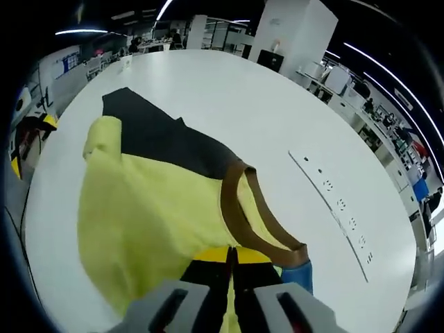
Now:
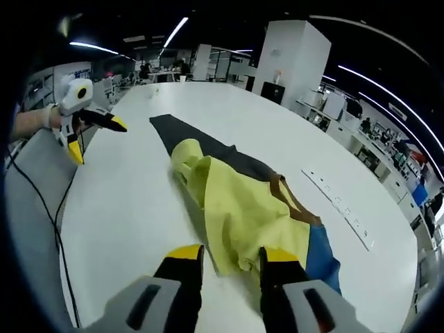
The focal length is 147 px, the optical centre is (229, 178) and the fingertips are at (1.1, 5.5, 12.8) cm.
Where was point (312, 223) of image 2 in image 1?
[290, 262]
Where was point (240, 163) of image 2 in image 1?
[182, 146]
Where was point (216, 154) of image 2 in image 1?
[146, 135]
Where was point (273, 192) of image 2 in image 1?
[224, 203]
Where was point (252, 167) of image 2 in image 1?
[200, 152]
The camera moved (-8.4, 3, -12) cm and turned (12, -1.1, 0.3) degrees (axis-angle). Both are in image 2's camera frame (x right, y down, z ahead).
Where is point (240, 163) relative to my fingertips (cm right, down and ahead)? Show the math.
Same point in image 1: (182, 146)
Lens distortion: small
Corrected for the turn = (182, 146) rotated by (-12, 1.1, -0.3) degrees = (186, 178)
Shift in x = 186 − 240 = -54 px
Pixels from centre = 186 − 229 = -43 px
Depth = (focal length × move right − pixels from centre × move ahead) ÷ shift = (147 × (-8.4) − (-43) × (-12)) ÷ (-54) = (-1234.8 − 516) ÷ (-54) = -1750.8 ÷ (-54) = 32.4 cm
Right of the camera = (x − centre x) × depth ÷ focal length = (240 − 229) × 32.4 ÷ 147 = 2.4 cm
Down from the camera = (y − centre y) × depth ÷ focal length = (163 − 178) × 32.4 ÷ 147 = -3.3 cm
From the fingertips = (right, down, depth) − fingertips = (2.4, -3.3, 32.4) − (1.1, 5.5, 12.8) = (1.3, -8.8, 19.6) cm
Is that point where the fingertips would close? no
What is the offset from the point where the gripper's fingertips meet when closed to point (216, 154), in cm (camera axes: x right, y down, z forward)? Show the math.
Same point in image 1: (146, 135)
Lens distortion: too large to triangulate
Depth ≈ 32.7 cm
Right of the camera ≈ -3.1 cm
Down from the camera ≈ -5.5 cm
From the fingertips = (right, down, depth) − fingertips = (-3.1, -5.5, 32.7) − (1.1, 5.5, 12.8) = (-4.2, -11.0, 19.9) cm
Is that point where the fingertips would close? no
